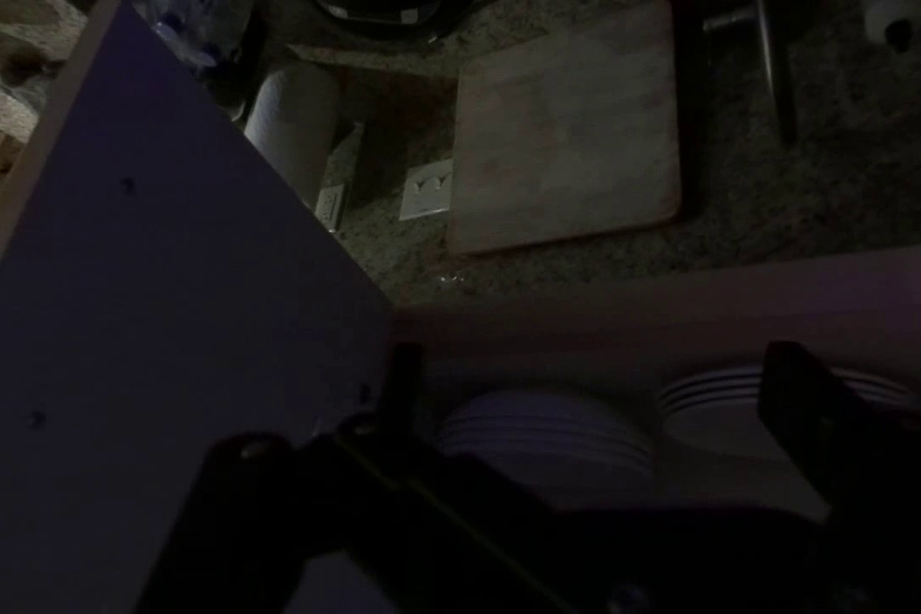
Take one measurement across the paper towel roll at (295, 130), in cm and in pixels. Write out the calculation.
Physical size ≈ 14.7 cm
Opposite edges: (249, 118), (332, 141)
Size in the image = √((332 − 249)² + (141 − 118)²) = 86 px
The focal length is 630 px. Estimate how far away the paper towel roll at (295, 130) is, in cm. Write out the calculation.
Distance = focal length × physical size / size in the image = 630 × 14.7 / 86 = 107.7 cm
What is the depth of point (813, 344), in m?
0.48
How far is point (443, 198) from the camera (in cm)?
107.8
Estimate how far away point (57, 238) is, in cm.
29.2
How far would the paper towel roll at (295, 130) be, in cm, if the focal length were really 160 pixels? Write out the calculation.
Distance = focal length × physical size / size in the image = 160 × 14.7 / 86 = 27.3 cm
